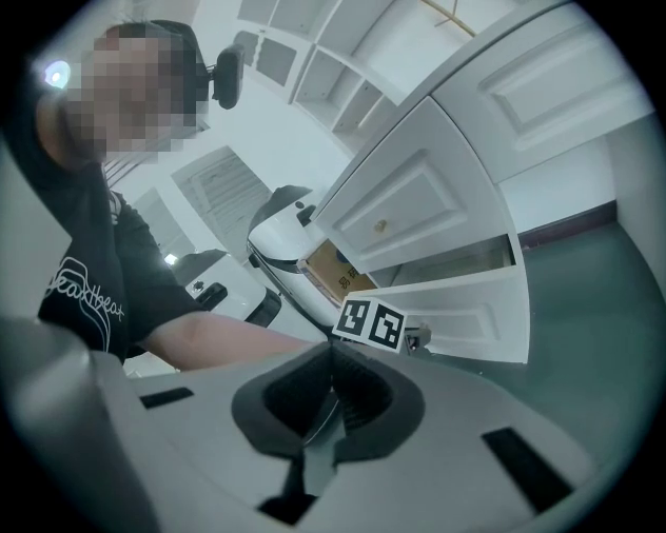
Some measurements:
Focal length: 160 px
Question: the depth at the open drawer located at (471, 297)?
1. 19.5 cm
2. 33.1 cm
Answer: 1

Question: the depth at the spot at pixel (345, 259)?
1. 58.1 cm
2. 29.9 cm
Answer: 1

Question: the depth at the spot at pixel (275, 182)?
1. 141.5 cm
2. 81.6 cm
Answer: 1

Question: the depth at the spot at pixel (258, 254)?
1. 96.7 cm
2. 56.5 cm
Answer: 1

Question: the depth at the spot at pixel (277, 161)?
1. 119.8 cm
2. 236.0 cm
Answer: 1

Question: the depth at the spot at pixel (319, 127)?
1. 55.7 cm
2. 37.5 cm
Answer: 1

